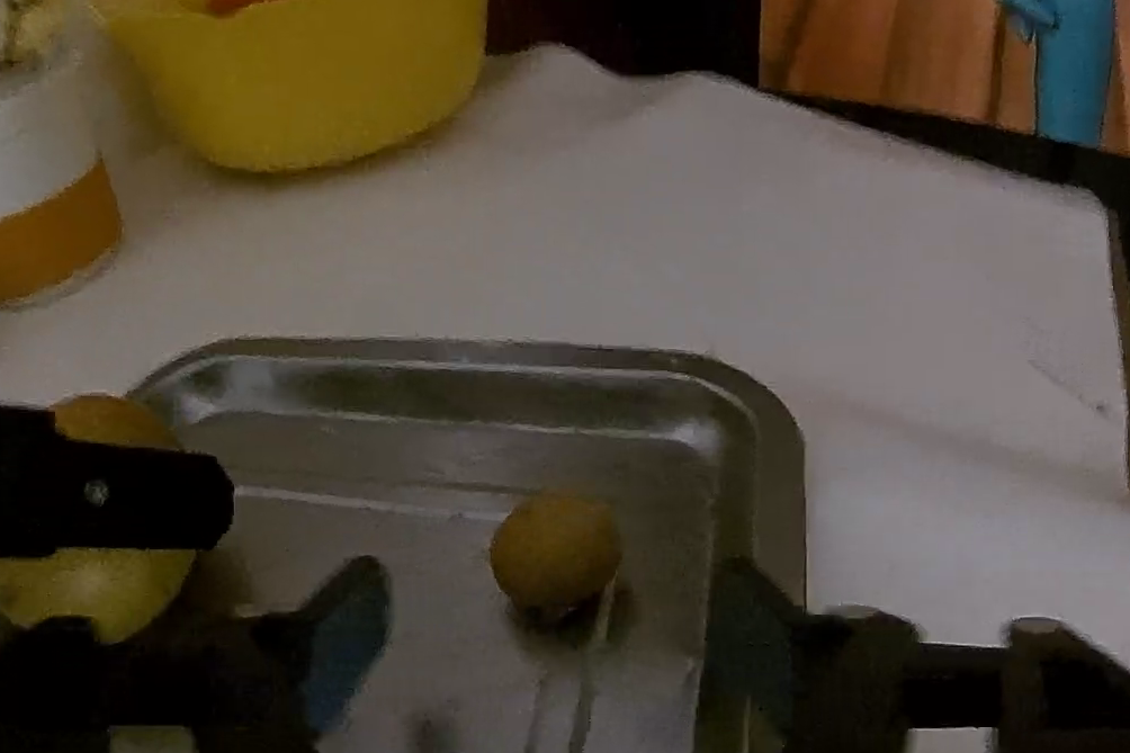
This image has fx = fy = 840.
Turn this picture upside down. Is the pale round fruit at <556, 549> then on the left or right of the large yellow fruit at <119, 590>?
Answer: left
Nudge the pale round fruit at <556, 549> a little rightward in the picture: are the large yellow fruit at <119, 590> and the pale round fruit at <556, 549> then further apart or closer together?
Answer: further apart
